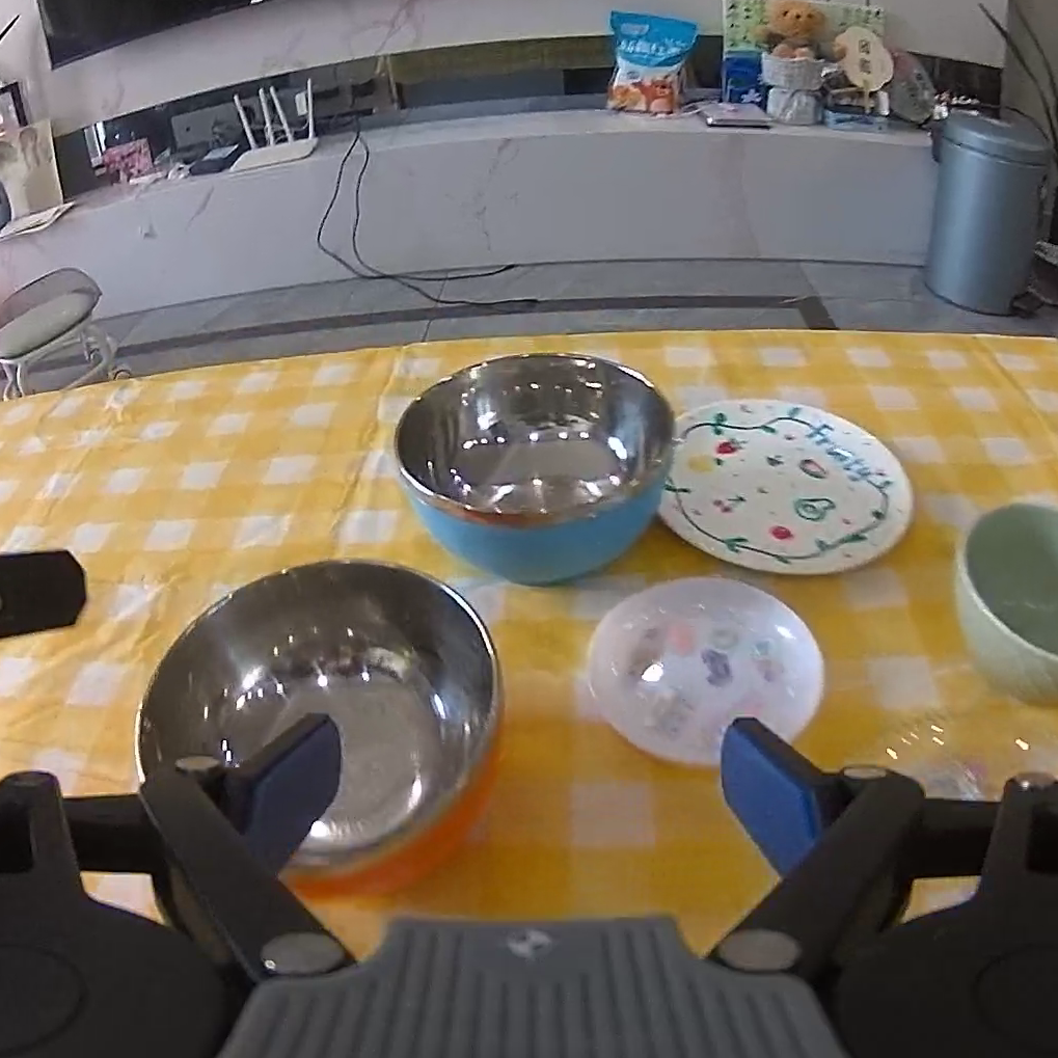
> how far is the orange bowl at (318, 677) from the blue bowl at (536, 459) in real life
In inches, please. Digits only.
6.1
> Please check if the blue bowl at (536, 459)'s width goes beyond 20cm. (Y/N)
N
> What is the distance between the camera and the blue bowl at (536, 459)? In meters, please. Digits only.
0.382
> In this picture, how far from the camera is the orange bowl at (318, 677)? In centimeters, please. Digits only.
28.9
